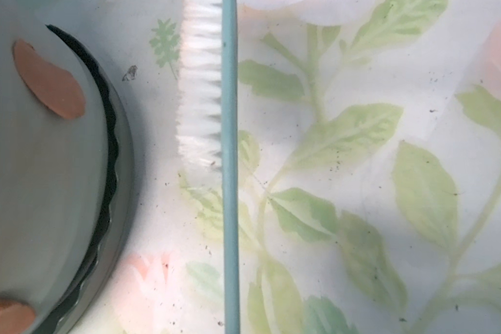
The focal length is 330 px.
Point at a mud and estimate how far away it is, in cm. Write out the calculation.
Position in the image: (49, 82)
Edge pixels: (35, 97), (57, 66)
Apparent span = √((57 − 35)² + (97 − 66)²) = 38 px
Physical span ≈ 1.7 cm
Distance = focal length × physical span ÷ apparent span = 330 × 1.7 ÷ 38 = 14.8 cm
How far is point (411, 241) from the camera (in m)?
0.152
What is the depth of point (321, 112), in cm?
17.8
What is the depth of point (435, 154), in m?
0.157
